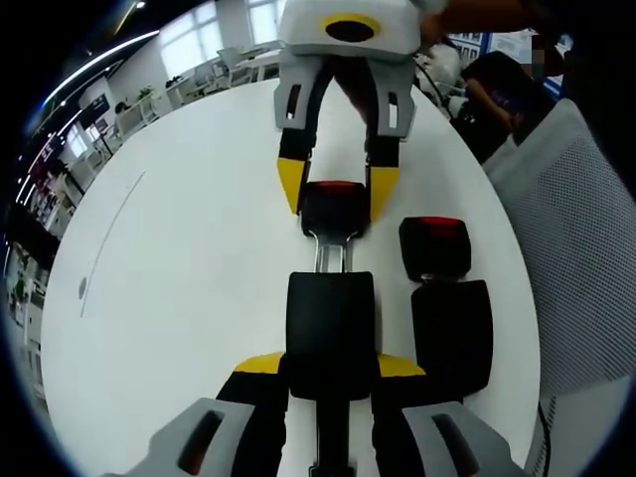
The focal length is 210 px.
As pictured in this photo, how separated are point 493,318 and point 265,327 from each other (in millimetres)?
183

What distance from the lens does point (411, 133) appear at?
25.0cm

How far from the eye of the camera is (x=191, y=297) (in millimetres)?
151

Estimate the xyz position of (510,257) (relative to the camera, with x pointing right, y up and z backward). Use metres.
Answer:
(0.184, -0.004, -0.155)

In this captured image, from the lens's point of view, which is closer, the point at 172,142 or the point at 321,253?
the point at 321,253

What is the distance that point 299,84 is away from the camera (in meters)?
0.117

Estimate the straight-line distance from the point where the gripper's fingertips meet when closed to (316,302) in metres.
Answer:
0.033

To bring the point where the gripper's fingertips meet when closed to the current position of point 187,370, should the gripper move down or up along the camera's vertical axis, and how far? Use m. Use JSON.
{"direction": "down", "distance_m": 0.034}

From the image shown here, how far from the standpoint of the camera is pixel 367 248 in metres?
0.166

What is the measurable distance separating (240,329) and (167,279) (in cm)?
9.7

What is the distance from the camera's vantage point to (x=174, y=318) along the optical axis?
142 millimetres

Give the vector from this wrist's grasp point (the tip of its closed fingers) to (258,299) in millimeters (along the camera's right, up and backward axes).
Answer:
(-55, 24, -34)

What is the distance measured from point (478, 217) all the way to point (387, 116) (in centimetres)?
14.1

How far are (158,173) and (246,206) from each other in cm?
22.9

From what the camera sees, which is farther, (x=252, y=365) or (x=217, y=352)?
(x=217, y=352)

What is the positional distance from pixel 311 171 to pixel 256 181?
0.197 ft

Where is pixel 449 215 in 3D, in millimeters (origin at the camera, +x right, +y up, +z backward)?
(119, 38, -180)

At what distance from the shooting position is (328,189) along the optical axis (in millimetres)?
164

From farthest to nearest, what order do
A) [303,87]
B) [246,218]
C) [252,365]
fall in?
[246,218] → [303,87] → [252,365]

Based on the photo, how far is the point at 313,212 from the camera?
6.36 inches

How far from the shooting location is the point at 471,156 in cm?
22.9

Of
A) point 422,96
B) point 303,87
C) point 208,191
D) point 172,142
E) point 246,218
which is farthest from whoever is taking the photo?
point 422,96

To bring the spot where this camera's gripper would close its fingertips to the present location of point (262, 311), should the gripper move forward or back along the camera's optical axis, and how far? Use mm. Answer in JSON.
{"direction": "forward", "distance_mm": 30}

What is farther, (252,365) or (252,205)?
(252,205)

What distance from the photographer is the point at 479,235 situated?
0.168 meters

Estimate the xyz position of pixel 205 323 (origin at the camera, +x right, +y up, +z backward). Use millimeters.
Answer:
(-97, -55, -141)

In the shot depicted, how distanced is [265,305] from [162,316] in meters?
0.106
